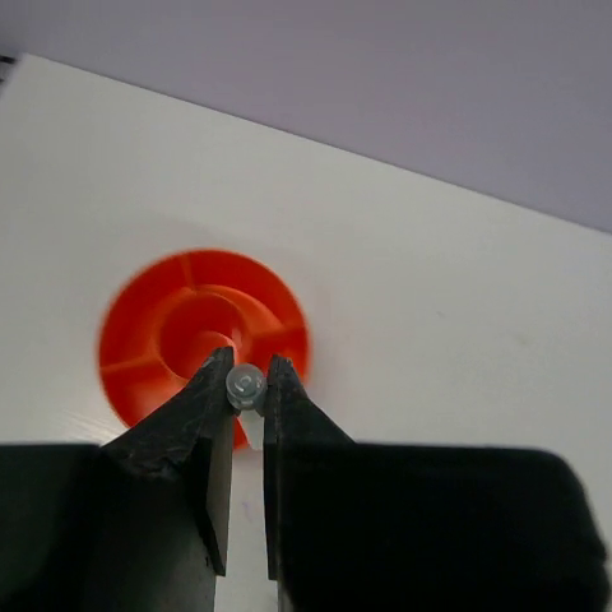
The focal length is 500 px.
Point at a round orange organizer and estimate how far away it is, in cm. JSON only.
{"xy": [198, 302], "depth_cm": 33.8}
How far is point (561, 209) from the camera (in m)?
0.51
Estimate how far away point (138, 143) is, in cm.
50.9
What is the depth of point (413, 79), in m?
0.42
